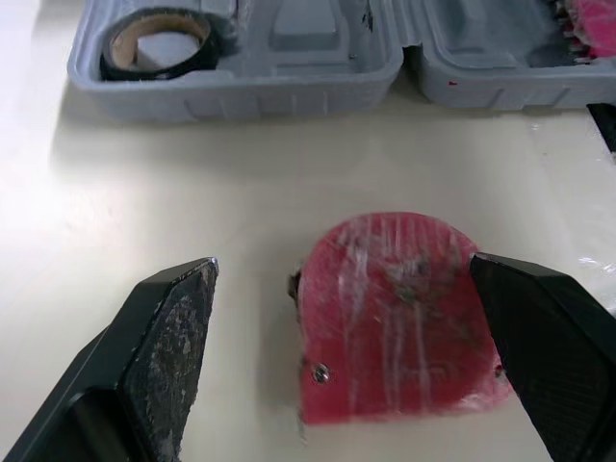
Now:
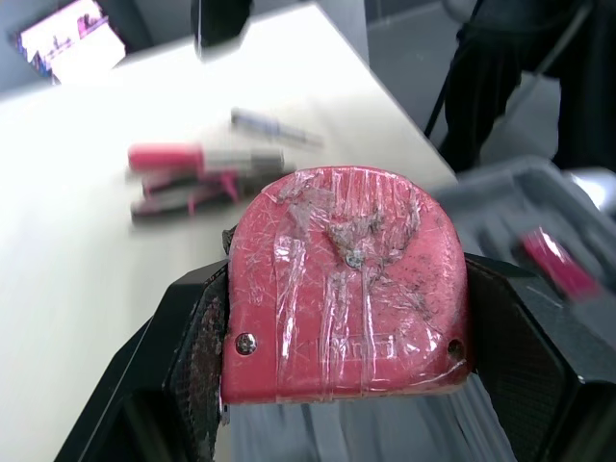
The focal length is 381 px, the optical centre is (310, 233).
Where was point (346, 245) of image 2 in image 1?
moved
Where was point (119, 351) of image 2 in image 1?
on the gripper
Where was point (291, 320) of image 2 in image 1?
moved
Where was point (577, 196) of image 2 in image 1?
out of view
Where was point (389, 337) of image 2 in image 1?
moved
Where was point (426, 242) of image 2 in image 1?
moved
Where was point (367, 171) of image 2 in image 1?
moved
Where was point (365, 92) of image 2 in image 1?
out of view
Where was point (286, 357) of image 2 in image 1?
moved
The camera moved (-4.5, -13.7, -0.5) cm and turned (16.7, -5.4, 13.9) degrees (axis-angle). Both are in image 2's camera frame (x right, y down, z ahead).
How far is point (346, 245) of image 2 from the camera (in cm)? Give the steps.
Match in image 1: it moved, so can't triangulate
Depth by eye ≈ 8.8 cm
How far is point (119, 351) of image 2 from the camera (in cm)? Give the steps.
Match in image 1: it moves with the camera, so can't triangulate
Depth by eye ≈ 6.5 cm
